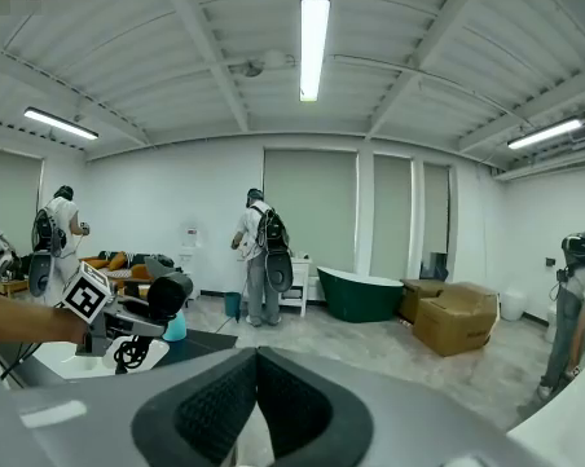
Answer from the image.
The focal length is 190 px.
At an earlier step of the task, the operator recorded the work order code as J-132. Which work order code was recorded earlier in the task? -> The recorded work order code was J-132.
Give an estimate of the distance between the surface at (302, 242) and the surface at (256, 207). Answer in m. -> approx. 1.36 metres
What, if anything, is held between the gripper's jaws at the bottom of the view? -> Nothing visible.
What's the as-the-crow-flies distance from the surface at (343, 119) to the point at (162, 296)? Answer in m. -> approx. 3.50 metres
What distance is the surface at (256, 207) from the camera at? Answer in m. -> approx. 2.22 metres
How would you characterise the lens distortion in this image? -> Strong wide-angle, fisheye-like distortion.
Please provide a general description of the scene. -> The photo shows a wide-angle view of a white-walled room in which several people wearing headgear are standing, at least two of them with backpacks. A dark green bathtub and cardboard boxes stand near the far wall, beneath tall windows covered by blinds. In the foreground are dark gripper parts and, at the left, an arm beside a device bearing a black-and-white square marker.
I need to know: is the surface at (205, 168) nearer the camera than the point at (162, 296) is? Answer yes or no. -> no
